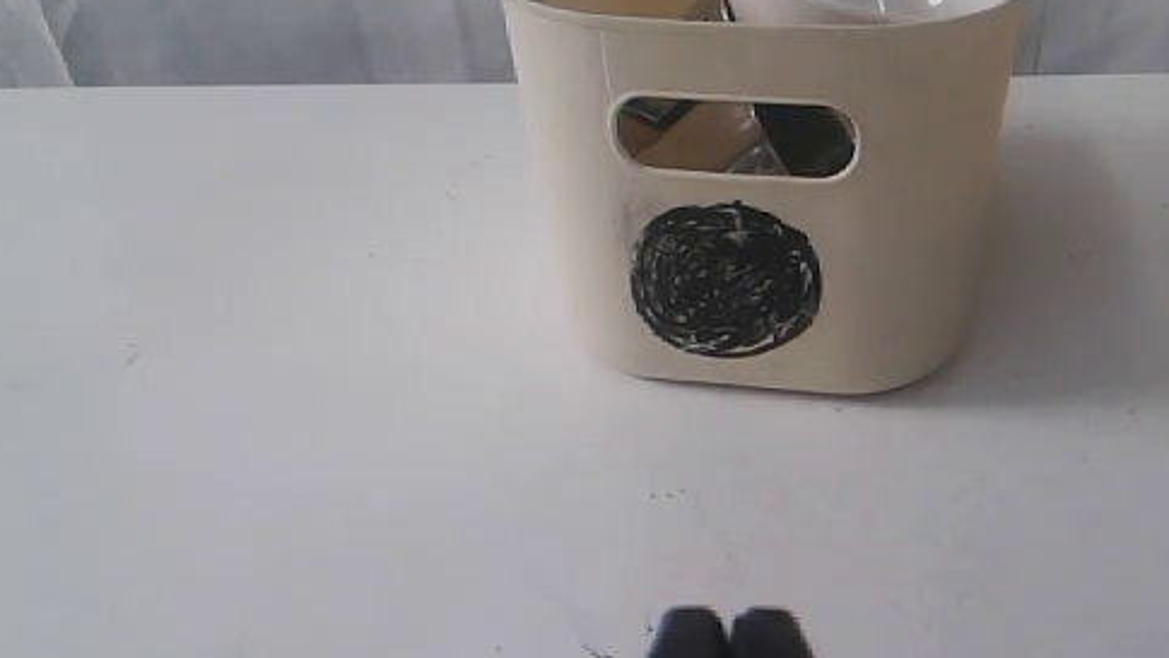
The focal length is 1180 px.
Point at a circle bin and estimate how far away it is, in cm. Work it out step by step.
Pixel: (837, 275)
Opposite edges: (526, 122), (999, 122)
Span in pixels = 999 - 526 = 473 px
Real span ~ 15.5 cm
Depth = focal length * real span / span in pixels = 1180 * 15.5 / 473 = 38.7 cm
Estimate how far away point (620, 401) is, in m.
0.441
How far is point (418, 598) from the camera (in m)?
0.357
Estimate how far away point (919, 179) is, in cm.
37.7
